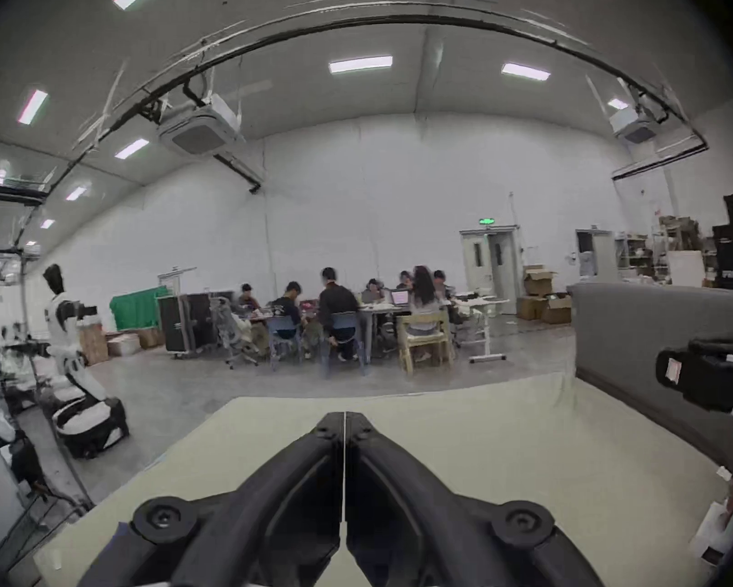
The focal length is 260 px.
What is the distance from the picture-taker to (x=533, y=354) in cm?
302.3

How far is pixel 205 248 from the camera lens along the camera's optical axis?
6.24m

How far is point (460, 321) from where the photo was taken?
16.589 ft

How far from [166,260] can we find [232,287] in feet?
8.91

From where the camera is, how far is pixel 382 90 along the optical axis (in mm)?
4843

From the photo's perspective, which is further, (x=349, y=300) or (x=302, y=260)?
(x=302, y=260)

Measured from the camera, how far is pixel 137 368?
3637 millimetres

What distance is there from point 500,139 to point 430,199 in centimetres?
292.5

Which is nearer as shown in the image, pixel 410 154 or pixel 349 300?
pixel 349 300

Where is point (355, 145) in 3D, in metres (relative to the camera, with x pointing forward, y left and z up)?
(5.932, 0.225, 3.766)

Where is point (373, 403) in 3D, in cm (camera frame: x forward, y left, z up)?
(125.1, -4.2, -56.3)

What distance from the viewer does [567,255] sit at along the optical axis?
18.974ft

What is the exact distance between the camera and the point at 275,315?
10.892 feet

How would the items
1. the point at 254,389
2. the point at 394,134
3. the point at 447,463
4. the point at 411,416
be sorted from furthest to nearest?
the point at 394,134
the point at 254,389
the point at 411,416
the point at 447,463

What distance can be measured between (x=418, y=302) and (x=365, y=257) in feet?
11.21

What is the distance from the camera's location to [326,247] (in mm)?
6074

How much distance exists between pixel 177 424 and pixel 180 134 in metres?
3.45

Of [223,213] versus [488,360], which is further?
[223,213]

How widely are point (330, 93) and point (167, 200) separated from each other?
5.89m

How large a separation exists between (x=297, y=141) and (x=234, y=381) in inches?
236.79

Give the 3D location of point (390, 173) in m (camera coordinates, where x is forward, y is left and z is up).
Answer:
(5.928, -0.630, 2.950)

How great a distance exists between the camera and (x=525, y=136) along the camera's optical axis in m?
5.67

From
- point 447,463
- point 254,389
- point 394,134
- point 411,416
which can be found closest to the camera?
point 447,463
